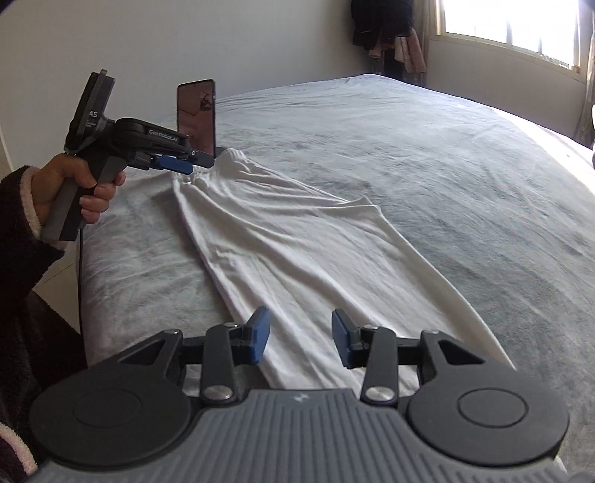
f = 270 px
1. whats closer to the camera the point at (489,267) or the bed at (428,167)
point at (489,267)
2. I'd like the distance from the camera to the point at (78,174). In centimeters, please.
21.2
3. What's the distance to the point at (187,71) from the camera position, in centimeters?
139.5
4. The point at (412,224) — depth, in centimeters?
28.4
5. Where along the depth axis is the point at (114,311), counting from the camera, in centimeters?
20.5
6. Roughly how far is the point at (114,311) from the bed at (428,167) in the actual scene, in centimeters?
46.8
